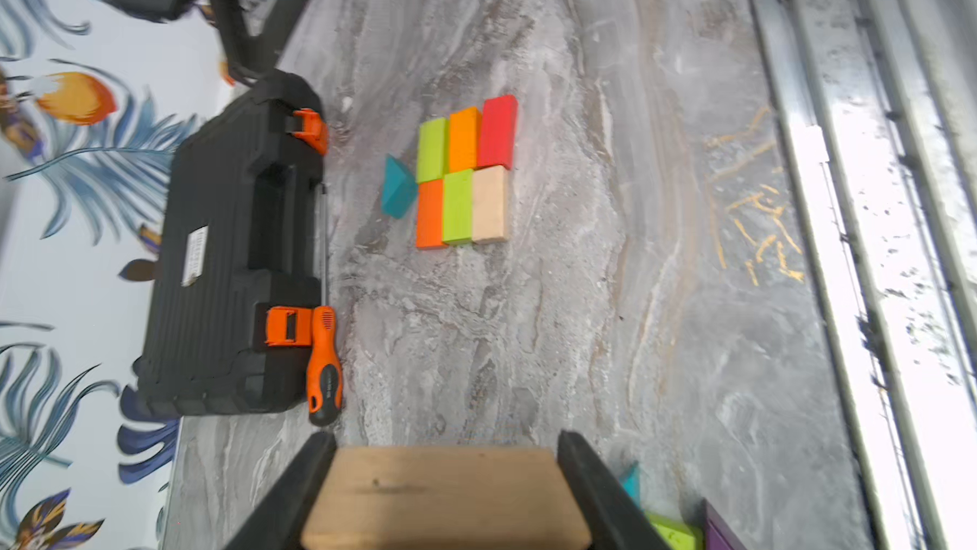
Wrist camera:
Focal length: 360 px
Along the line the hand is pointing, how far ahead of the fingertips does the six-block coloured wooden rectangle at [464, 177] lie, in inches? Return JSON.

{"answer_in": 10.0}

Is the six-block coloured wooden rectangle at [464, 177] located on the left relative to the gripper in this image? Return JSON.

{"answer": false}

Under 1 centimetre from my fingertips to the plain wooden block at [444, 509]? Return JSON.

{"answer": false}

